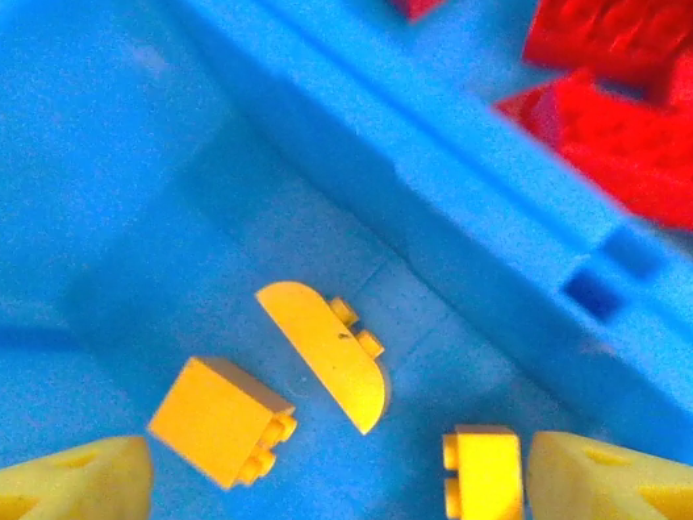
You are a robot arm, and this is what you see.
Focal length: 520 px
- Gripper pointing at the blue tray seen at (142, 140) with under 40 millimetres of offset from its axis?
- no
